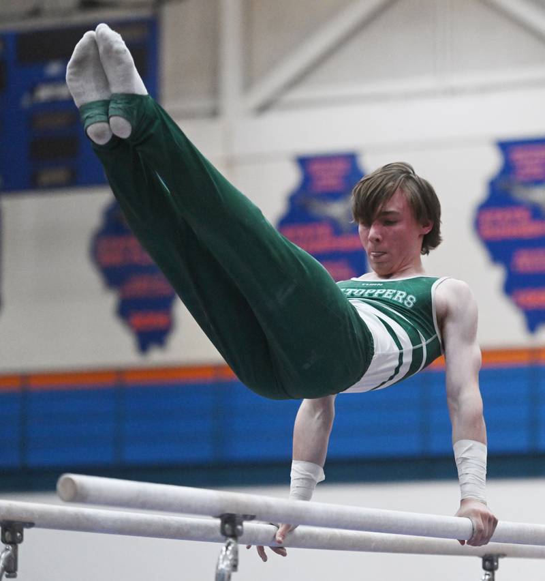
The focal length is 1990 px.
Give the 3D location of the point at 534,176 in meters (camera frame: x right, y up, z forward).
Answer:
(1.82, 0.79, 13.80)

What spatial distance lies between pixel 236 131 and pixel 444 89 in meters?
1.65

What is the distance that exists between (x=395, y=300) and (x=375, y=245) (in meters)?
0.28

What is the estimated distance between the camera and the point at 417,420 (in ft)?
45.1

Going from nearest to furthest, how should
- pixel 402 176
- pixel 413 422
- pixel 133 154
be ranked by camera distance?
pixel 133 154 < pixel 402 176 < pixel 413 422

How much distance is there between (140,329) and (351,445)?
1976 millimetres

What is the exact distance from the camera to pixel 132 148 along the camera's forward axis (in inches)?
213

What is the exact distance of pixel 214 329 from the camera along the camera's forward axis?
238 inches

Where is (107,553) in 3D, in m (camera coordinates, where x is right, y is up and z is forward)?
(-1.19, -1.91, 14.46)

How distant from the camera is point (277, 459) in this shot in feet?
46.7

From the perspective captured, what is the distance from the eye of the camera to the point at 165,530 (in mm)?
6070

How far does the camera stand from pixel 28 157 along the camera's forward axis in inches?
616

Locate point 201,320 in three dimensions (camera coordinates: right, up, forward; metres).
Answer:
(-0.22, -0.09, 6.11)

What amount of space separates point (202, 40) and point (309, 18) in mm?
918

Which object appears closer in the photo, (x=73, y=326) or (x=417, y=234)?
(x=417, y=234)

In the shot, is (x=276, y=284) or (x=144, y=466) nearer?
(x=276, y=284)

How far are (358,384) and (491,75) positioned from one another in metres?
8.23

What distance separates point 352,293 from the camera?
22.5 feet

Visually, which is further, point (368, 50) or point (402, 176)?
point (368, 50)

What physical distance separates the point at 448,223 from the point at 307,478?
7254mm

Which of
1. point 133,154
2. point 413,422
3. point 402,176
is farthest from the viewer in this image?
point 413,422

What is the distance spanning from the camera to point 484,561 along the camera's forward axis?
827 centimetres

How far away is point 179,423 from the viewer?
48.0 ft
